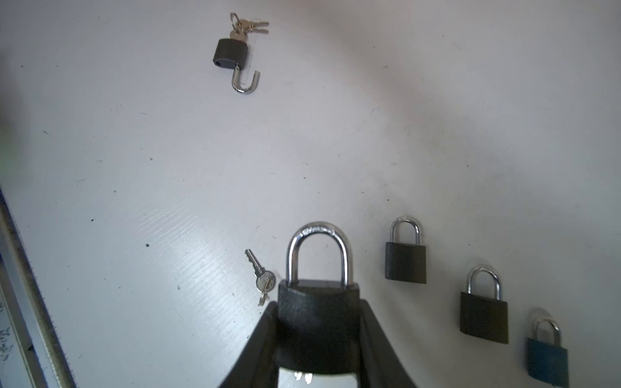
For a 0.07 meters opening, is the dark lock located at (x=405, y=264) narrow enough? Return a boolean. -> true
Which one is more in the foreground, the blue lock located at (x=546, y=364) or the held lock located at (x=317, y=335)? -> That would be the held lock.
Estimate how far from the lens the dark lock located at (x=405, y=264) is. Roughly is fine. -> The camera is 0.18 meters from the dark lock located at (x=405, y=264).
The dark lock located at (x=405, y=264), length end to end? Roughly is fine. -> Around 0.05 meters, longest side.
